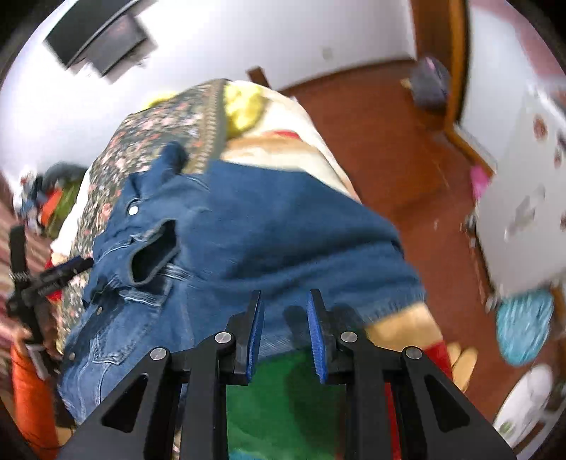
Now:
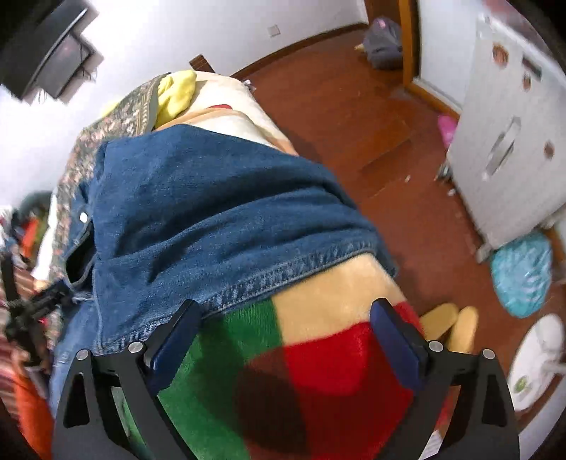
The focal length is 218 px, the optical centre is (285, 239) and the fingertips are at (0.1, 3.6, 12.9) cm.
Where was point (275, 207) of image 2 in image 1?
[363, 260]
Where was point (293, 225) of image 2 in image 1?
[372, 276]
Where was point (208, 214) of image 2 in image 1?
[317, 259]
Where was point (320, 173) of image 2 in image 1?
[393, 231]
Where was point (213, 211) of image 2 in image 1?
[320, 257]
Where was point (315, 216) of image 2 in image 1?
[388, 269]
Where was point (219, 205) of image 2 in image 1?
[328, 251]
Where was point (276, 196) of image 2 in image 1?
[363, 250]
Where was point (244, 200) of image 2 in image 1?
[343, 250]
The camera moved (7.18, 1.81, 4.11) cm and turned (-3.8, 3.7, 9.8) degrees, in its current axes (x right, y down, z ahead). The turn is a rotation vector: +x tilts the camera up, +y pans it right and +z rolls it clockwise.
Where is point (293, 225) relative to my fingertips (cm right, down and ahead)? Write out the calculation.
Match in image 1: (372, 276)
Lens distortion: too large to triangulate
Estimated depth ≈ 14.0 cm
Right of the camera = (x - centre x) · depth / focal length = (293 - 285) · 14.0 / 218 = 0.5 cm
Down from the camera = (y - centre y) · depth / focal length = (225 - 239) · 14.0 / 218 = -0.9 cm
Offset = (right, down, depth) - fingertips = (0.5, -0.9, 14.0) - (0.1, 3.6, 12.9) = (0.4, -4.5, 1.1) cm
Between the fingers? no
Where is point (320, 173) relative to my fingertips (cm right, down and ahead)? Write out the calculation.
Match in image 1: (393, 231)
Lens distortion: too large to triangulate
Estimated depth ≈ 18.7 cm
Right of the camera ≈ 3.1 cm
Down from the camera ≈ -5.8 cm
Offset = (right, down, depth) - fingertips = (3.1, -5.8, 18.7) - (0.1, 3.6, 12.9) = (3.0, -9.4, 5.8) cm
Between the fingers? no
